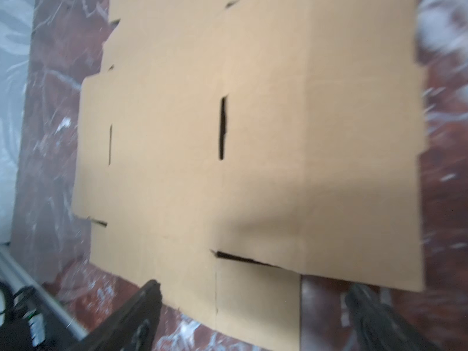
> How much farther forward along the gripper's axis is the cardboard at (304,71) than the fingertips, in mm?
61 mm
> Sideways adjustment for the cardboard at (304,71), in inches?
1.1 in right
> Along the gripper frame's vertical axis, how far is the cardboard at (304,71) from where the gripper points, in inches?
3.5 in up
